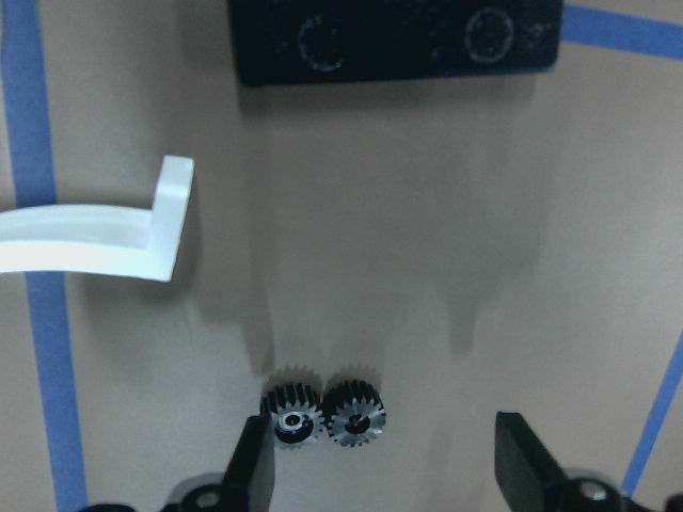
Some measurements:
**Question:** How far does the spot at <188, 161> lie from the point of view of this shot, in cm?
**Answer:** 13.0 cm

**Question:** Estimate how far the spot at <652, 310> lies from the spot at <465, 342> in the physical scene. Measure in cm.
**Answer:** 8.1 cm

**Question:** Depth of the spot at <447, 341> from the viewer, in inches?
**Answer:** 7.1 in

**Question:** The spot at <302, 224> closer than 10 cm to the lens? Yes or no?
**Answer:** No

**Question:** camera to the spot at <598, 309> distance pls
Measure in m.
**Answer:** 0.190 m

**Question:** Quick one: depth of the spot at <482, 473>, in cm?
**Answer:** 21.1 cm

